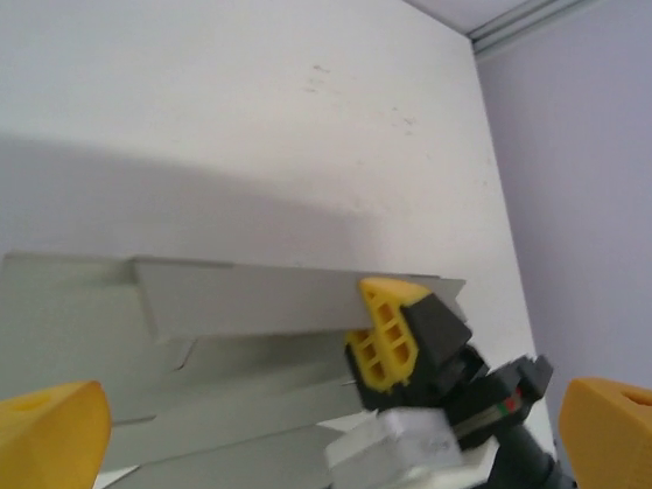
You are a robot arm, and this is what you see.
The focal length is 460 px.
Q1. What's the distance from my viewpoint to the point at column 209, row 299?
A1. 0.188 m.

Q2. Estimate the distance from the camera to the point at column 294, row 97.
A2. 0.405 m.

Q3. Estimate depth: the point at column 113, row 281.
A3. 0.181 m.

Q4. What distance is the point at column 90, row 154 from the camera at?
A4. 0.270 m.

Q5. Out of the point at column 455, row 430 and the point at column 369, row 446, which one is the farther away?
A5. The point at column 455, row 430.

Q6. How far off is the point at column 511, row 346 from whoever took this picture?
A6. 0.621 m.

